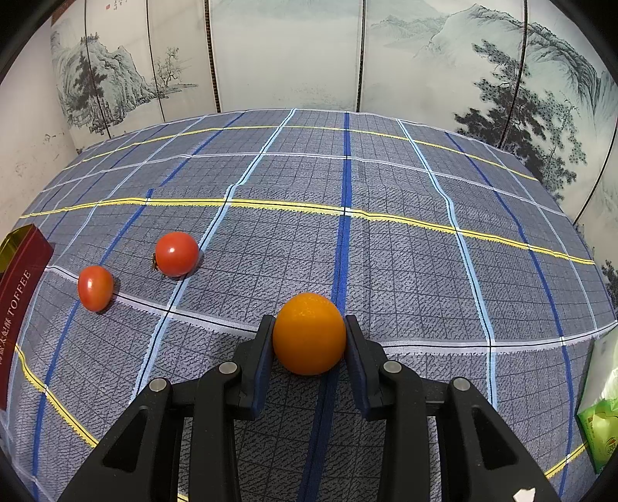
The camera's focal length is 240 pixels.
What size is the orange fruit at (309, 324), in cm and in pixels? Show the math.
Real size ≈ 3.8 cm
Edge pixels: (309, 292), (309, 375)
Size in the image = 375 − 292 = 83 px
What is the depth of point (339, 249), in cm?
16.3
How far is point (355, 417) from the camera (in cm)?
9.5
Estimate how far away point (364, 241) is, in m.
0.17
